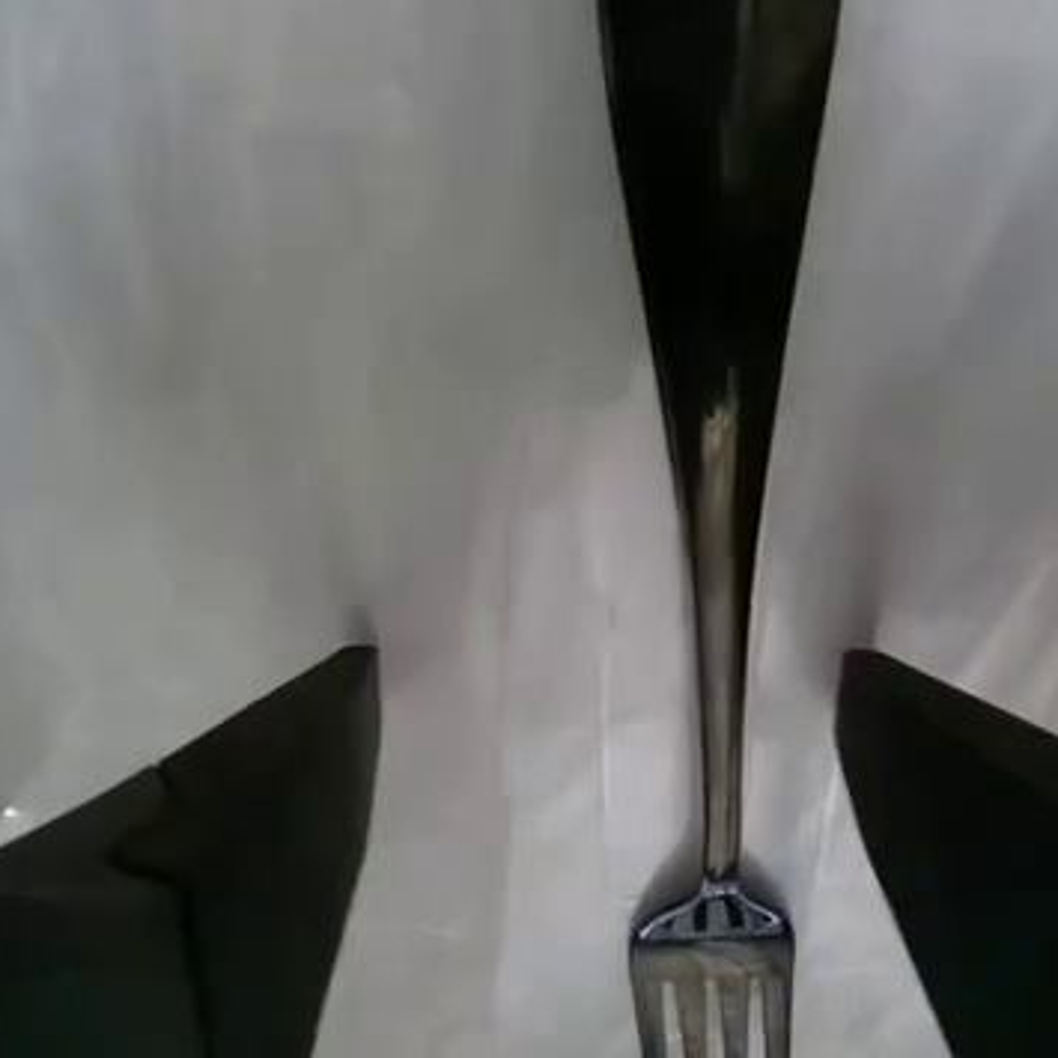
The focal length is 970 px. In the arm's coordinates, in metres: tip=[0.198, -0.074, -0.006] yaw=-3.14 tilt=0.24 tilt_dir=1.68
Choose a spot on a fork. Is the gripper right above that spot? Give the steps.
Fork: at (719, 49)
Going straight down, the gripper lands at: (610, 660)
Offset right in the picture ~ 0.006 m
Offset up in the picture ~ 0.065 m
Picture right, in the arm's axes = (cos(yaw), sin(yaw)) = (cos(-3.14), sin(-3.14)) = (-1.000, -0.002)
Picture up, in the arm's axes = (-sin(yaw), cos(yaw)) = (0.002, -1.000)
Move = offset right * picture right + offset up * picture up = 0.006 * (-1.000, -0.002) + 0.065 * (0.002, -1.000) = (-0.006, -0.065) m
Goal = tip + move = (0.198, -0.074) + (-0.006, -0.065) = (0.192, -0.139) m
Distance to move = sqrt((-0.006)**2 + (-0.065)**2) = 0.065 m
Lined up (within 0.02 m)? 0.065 >= 0.02, so no
